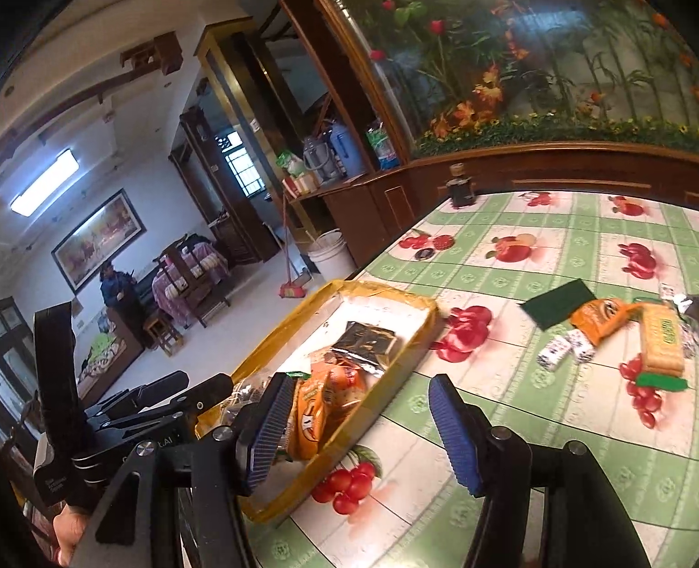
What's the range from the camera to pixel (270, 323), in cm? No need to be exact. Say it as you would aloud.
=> two hundred twenty-three centimetres
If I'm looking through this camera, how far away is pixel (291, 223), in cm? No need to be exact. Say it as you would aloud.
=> two hundred forty-three centimetres
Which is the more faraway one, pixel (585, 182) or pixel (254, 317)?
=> pixel (254, 317)
